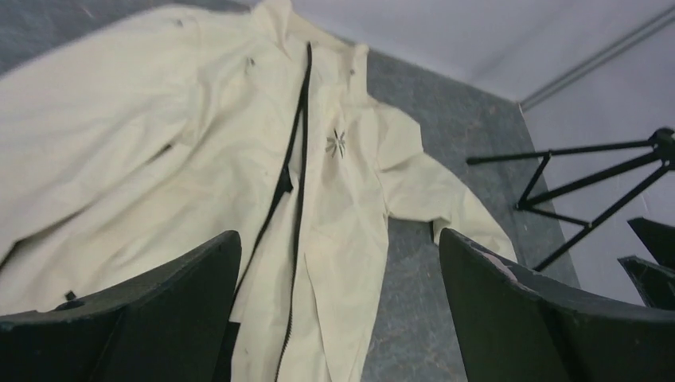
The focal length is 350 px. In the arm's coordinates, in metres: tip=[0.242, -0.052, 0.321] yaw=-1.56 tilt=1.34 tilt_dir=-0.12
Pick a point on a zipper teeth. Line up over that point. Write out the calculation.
Zipper teeth: pixel (303, 105)
Spot straight below the gripper: (217, 306)
Error right in the image ~ 0.091 m
Error up in the image ~ 0.314 m
Image right, in the arm's axes = (cos(yaw), sin(yaw)) = (cos(-1.56), sin(-1.56)) = (0.011, -1.000)
Image up, in the arm's axes = (-sin(yaw), cos(yaw)) = (1.000, 0.011)
Move = error right * image right + error up * image up = 0.091 * (0.011, -1.000) + 0.314 * (1.000, 0.011) = (0.315, -0.088) m
Target = tip + move = (0.242, -0.052) + (0.315, -0.088) = (0.557, -0.140) m
Length of the move = sqrt(0.315**2 + (-0.088)**2) = 0.327 m
Already lined up (within 0.02 m)? 0.327 >= 0.02, so no
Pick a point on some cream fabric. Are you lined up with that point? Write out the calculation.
Cream fabric: pixel (146, 114)
Spot straight below the gripper: (217, 306)
Error right in the image ~ -0.117 m
Error up in the image ~ 0.219 m
Image right, in the arm's axes = (cos(yaw), sin(yaw)) = (cos(-1.56), sin(-1.56)) = (0.011, -1.000)
Image up, in the arm's axes = (-sin(yaw), cos(yaw)) = (1.000, 0.011)
Move = error right * image right + error up * image up = -0.117 * (0.011, -1.000) + 0.219 * (1.000, 0.011) = (0.218, 0.119) m
Target = tip + move = (0.242, -0.052) + (0.218, 0.119) = (0.460, 0.067) m
Length of the move = sqrt(0.218**2 + 0.119**2) = 0.248 m
Lined up (within 0.02 m)? 0.248 >= 0.02, so no
